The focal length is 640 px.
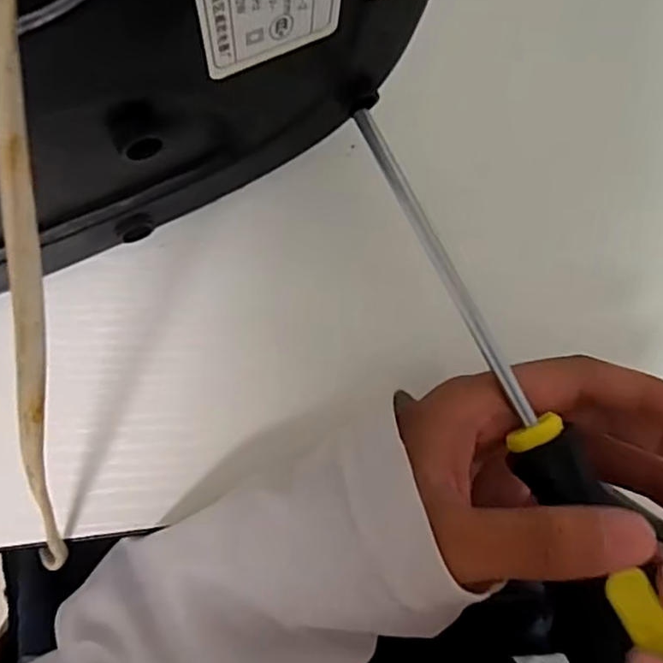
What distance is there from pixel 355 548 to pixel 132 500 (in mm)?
92

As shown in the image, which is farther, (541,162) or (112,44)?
(541,162)

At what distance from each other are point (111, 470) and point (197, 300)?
6.5cm

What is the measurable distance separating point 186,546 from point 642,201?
217 mm

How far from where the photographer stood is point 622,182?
0.253m

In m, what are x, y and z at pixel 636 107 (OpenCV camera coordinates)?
(0.128, -0.094, 0.256)

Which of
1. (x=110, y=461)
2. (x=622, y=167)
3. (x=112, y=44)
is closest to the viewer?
(x=112, y=44)

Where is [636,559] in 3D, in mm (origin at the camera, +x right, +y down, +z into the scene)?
(76, 56, 155)

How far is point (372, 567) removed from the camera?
0.173m

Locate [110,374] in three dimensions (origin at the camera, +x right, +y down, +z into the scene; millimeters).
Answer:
(-76, 15, 227)

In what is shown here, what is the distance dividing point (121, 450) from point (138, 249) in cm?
7.0

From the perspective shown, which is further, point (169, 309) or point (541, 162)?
point (541, 162)

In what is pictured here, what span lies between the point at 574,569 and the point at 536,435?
0.039m

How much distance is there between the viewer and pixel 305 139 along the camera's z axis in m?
0.214

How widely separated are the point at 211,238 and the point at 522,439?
12.8 centimetres

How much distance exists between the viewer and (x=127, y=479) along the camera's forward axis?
22.9cm

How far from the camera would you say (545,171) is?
25.5cm

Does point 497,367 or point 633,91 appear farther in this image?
point 633,91

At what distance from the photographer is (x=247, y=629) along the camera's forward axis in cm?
20.8

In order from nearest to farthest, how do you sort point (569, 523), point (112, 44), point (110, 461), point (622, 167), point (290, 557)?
point (112, 44) < point (569, 523) < point (290, 557) < point (110, 461) < point (622, 167)

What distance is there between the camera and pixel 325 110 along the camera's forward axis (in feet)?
0.666

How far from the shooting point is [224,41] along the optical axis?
0.477 feet

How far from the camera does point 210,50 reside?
0.146 metres
